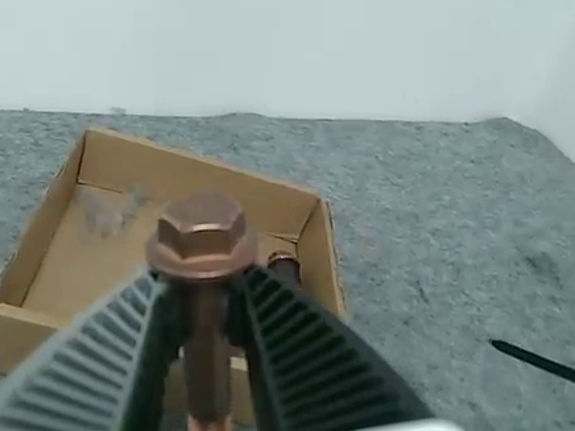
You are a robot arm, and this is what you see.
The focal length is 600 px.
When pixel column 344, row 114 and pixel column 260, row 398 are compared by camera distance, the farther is pixel column 344, row 114.
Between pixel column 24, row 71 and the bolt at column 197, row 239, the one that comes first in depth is the bolt at column 197, row 239.
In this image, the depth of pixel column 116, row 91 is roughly 54.7 cm.
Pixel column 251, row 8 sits 54.9 cm from the camera.
